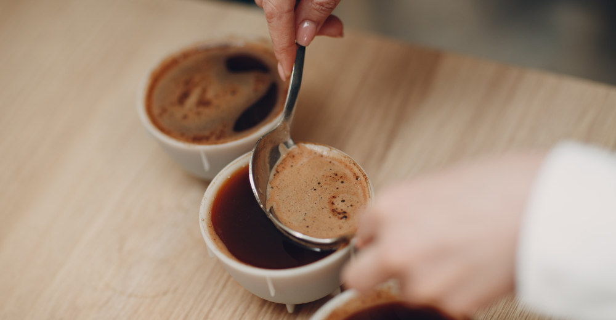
By my estimate, the metal spoon near (272, 156) is 331 mm from the camera.
Side to side, the width of the white ceramic cup near (269, 278) is about 78 mm.
Between the spoon handle and the white ceramic cup near (269, 278), the one more in the foreground is the white ceramic cup.
